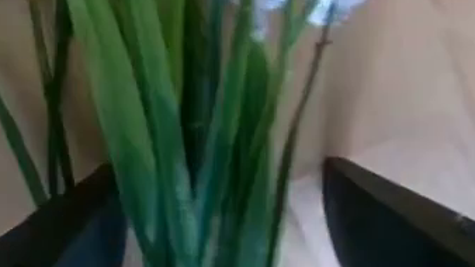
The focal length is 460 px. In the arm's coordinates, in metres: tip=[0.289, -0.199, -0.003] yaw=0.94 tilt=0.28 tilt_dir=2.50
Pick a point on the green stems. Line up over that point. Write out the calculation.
Green stems: at (190, 180)
Where the gripper would land: (218, 184)
Gap right in the image ≈ -0.007 m
Gap up in the image ≈ 0.005 m
Image right, in the arm's axes = (cos(yaw), sin(yaw)) = (cos(0.94), sin(0.94)) = (0.590, 0.808)
Image up, in the arm's axes = (-sin(yaw), cos(yaw)) = (-0.808, 0.590)
Move = gap right * image right + gap up * image up = -0.007 * (0.590, 0.808) + 0.005 * (-0.808, 0.590) = (-0.008, -0.003) m
Goal = tip + move = (0.289, -0.199) + (-0.008, -0.003) = (0.281, -0.202) m
Distance to move = sqrt((-0.008)^2 + (-0.003)^2) = 0.009 m
Already lined up (within 0.02 m)? 0.009 < 0.02, so yes
